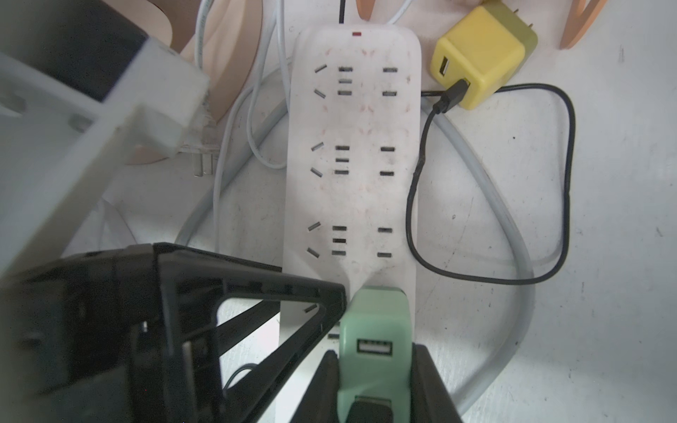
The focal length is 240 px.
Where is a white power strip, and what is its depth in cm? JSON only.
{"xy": [355, 78], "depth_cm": 13.1}
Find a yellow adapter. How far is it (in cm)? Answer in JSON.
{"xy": [487, 46], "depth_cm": 13.7}
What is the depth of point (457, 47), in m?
0.14
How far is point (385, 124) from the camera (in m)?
0.13
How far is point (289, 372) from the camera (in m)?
0.10
